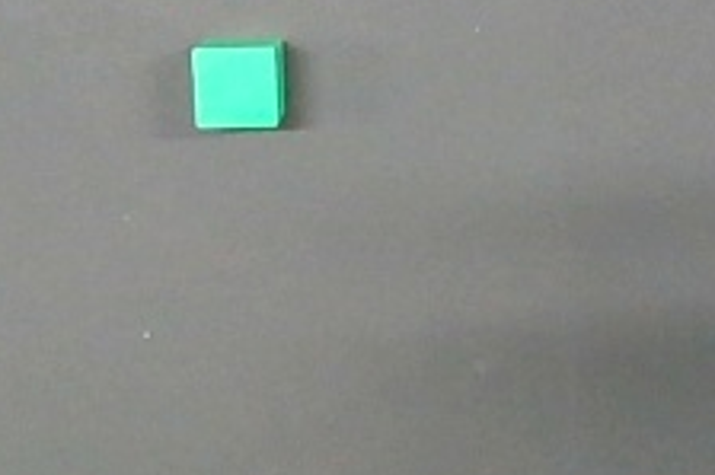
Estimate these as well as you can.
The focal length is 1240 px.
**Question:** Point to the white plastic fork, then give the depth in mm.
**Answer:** Can't see any white plastic fork

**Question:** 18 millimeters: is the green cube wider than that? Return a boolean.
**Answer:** True

